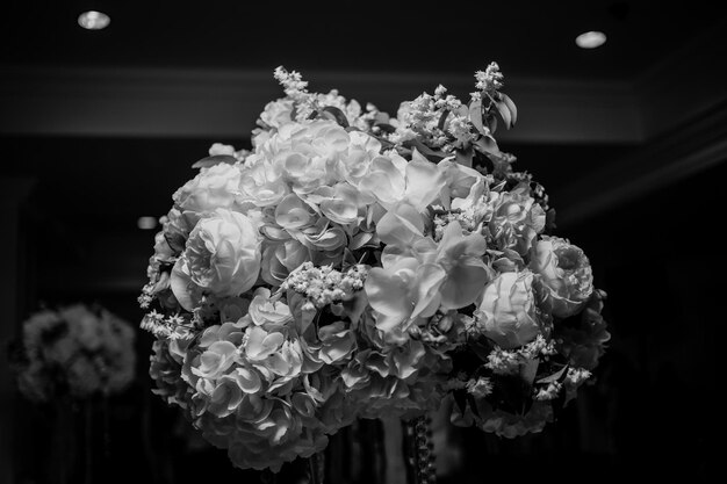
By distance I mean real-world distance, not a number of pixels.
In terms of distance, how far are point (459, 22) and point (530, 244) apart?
9.44ft

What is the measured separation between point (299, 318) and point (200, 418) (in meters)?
0.17

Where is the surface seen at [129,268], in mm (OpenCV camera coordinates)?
(-2026, 231, 7871)

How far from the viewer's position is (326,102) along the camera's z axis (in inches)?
48.5

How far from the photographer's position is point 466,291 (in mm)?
913

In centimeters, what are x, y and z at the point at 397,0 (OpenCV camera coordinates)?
(13, -94, 354)

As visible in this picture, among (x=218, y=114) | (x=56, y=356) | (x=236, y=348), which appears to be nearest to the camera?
(x=236, y=348)

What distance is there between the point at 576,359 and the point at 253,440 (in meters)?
0.39

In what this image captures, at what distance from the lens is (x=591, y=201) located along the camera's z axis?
553cm

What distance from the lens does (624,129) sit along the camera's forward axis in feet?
15.6

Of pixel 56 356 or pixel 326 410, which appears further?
pixel 56 356

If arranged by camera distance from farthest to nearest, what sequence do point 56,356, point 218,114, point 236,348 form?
point 218,114 → point 56,356 → point 236,348

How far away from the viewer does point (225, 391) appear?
3.22 feet

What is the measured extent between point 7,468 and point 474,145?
14.0ft

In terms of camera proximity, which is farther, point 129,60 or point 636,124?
point 636,124

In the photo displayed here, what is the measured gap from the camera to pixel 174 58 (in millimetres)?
4031

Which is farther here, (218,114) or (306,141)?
(218,114)

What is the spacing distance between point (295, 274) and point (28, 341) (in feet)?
9.67

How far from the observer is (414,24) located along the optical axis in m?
3.76

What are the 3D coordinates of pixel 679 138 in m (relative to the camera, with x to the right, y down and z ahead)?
(1.57, -0.51, 4.52)

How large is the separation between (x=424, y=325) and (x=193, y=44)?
3194mm

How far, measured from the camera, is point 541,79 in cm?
454

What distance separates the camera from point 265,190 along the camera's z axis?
40.5 inches
